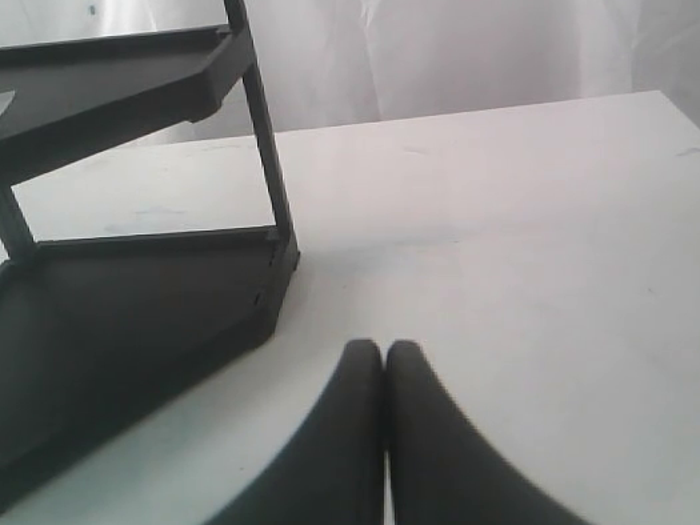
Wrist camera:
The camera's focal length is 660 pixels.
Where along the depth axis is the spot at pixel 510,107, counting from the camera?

About 633 mm.

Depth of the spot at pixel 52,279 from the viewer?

About 480 mm from the camera.

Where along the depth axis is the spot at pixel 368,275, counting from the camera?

Its depth is about 442 mm.

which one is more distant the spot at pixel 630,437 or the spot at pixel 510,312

That's the spot at pixel 510,312.

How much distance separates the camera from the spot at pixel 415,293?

Roughly 419 mm.

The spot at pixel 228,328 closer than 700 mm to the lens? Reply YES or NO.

YES

